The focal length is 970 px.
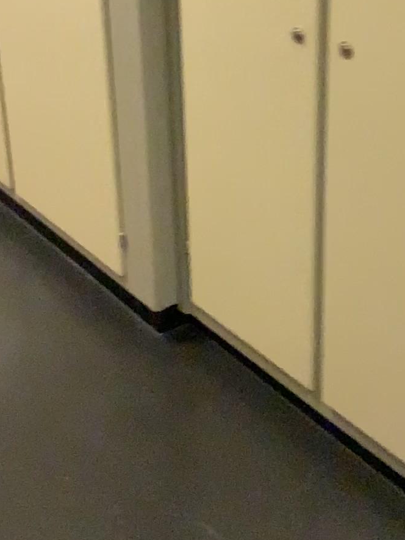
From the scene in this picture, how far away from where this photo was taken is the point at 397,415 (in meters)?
1.97

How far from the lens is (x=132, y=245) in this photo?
256 centimetres

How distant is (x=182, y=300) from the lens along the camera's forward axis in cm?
256

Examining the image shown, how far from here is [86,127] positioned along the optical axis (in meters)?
2.57

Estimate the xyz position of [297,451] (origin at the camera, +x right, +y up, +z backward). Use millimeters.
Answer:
(208, -399, -2223)

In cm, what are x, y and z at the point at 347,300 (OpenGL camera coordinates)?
(29, -6, -199)

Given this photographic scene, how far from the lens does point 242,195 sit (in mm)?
2202

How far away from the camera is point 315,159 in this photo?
6.35 feet

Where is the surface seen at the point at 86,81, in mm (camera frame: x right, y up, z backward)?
(-302, 488, -2487)

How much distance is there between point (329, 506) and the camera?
81.5 inches

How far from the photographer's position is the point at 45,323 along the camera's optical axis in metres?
2.72

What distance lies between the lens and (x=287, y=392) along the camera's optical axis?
7.76ft
